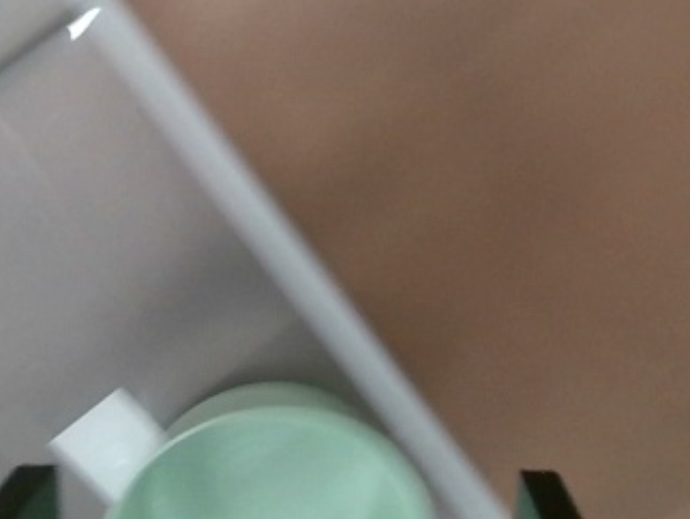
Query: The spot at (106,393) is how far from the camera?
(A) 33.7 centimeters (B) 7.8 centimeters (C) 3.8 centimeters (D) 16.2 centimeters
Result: (A) 33.7 centimeters
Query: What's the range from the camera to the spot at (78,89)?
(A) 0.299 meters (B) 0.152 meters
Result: (A) 0.299 meters
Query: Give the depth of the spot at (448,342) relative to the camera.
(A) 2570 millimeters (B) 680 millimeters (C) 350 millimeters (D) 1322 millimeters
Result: (C) 350 millimeters
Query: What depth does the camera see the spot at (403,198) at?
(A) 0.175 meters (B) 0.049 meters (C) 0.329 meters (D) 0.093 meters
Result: (C) 0.329 meters
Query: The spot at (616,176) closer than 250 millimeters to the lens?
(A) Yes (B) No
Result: (B) No
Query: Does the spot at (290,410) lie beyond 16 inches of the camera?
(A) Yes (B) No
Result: (B) No
